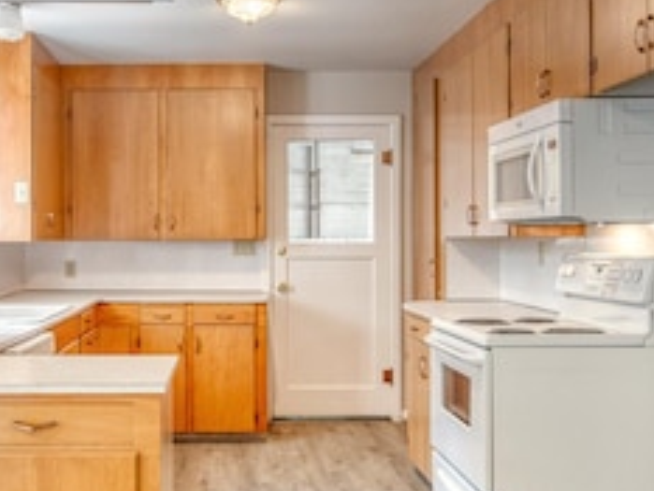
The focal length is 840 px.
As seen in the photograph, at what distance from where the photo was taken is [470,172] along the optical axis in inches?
171

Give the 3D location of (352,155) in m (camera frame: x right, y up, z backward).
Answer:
(0.14, 0.61, -5.72)

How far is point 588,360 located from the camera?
3.07 m

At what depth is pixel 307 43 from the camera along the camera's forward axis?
484cm

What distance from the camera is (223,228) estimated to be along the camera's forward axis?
5.30 m

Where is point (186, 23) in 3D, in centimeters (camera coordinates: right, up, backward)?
(-74, 115, -426)

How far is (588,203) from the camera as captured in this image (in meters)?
3.06

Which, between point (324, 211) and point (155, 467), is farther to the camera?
point (324, 211)

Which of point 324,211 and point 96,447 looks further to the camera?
point 324,211

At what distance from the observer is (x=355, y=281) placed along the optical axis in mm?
5697

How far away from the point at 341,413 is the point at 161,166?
2.02 metres

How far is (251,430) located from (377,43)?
7.94 ft

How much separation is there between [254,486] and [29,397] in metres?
2.46

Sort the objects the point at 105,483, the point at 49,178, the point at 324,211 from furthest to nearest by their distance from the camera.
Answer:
the point at 324,211
the point at 49,178
the point at 105,483

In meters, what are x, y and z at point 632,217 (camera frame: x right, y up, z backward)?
(1.05, 0.10, -3.14)

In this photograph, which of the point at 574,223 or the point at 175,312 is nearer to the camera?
the point at 574,223

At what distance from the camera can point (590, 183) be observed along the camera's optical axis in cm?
306

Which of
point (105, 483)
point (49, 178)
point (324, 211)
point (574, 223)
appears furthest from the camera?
point (324, 211)

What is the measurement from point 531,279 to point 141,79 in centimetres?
263

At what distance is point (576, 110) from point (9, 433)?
219cm

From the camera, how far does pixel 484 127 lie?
4.18 m

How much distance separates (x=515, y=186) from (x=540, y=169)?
11.5 inches

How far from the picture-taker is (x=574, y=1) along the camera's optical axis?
3.15 m
